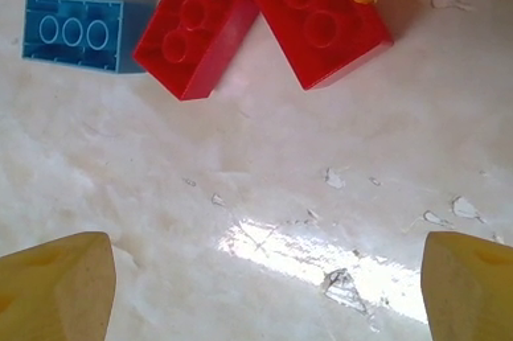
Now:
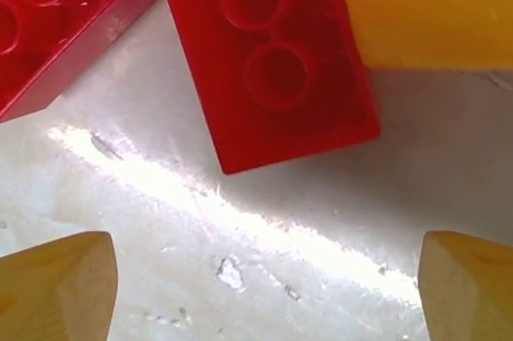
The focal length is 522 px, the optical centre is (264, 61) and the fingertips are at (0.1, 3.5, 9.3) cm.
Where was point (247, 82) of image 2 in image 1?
[304, 33]
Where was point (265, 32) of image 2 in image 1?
[310, 7]
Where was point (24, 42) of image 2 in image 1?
[190, 53]
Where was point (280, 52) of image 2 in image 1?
[320, 15]
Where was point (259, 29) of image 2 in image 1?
[307, 7]
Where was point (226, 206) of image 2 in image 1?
[321, 132]
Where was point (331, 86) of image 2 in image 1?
[350, 25]
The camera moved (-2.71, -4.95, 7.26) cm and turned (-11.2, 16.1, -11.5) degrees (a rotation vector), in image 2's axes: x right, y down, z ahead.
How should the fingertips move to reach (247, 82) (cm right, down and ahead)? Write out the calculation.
Same point in image 1: (304, 33)
Lens distortion: small
Without the rotation = (304, 33) rotated by (11.2, -16.1, 11.5) degrees = (171, -79)
Disparity in y = -79 − 82 = -161 px
Pixels from centre = -79 − 61 = -140 px
Depth = (focal length × move down − pixels from centre × move ahead) / disparity = (522 × (-4.95) − (-140) × 7.26) / (-161) = (-2583.9 − (-1016.4)) / (-161) = -1567.5 / (-161) = 9.7 cm
Right of the camera = (x − centre x) × depth / focal length = (247 − 264) × 9.7 / 522 = -0.3 cm
Down from the camera = (y − centre y) × depth / focal length = (82 − 61) × 9.7 / 522 = 0.4 cm
From the fingertips = (right, down, depth) − fingertips = (-0.3, 0.4, 9.7) − (0.1, 3.5, 9.3) = (-0.4, -3.1, 0.4) cm
If I closed now, would that point be between the fingertips? no
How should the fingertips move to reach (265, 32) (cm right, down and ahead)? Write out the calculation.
Same point in image 1: (310, 7)
Lens distortion: small
Without the rotation = (310, 7) rotated by (11.2, -16.1, 11.5) degrees = (183, -105)
Disparity in y = -105 − 32 = -137 px
Pixels from centre = -105 − 61 = -166 px
Depth = (focal length × move down − pixels from centre × move ahead) / disparity = (522 × (-4.95) − (-166) × 7.26) / (-137) = (-2583.9 − (-1205.16)) / (-137) = -1378.74 / (-137) = 10.1 cm
Right of the camera = (x − centre x) × depth / focal length = (265 − 264) × 10.1 / 522 = 0.0 cm
Down from the camera = (y − centre y) × depth / focal length = (32 − 61) × 10.1 / 522 = -0.6 cm
From the fingertips = (right, down, depth) − fingertips = (0.0, -0.6, 10.1) − (0.1, 3.5, 9.3) = (-0.1, -4.1, 0.8) cm
If I closed now, would that point be between the fingertips? no
